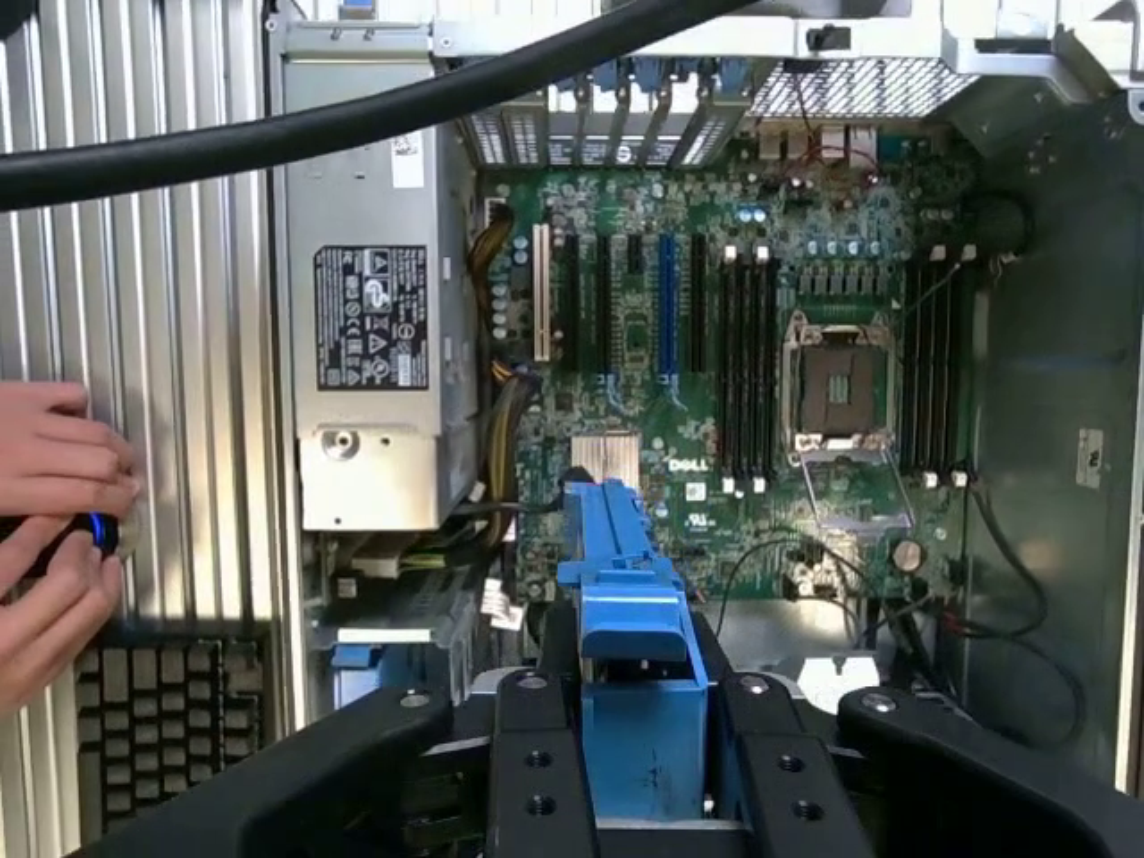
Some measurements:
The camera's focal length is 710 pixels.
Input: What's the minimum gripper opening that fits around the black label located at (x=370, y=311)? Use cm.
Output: 4.9cm.
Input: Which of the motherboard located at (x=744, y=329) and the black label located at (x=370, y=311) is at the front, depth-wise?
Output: The black label.
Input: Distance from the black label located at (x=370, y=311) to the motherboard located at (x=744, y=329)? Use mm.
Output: 253mm.
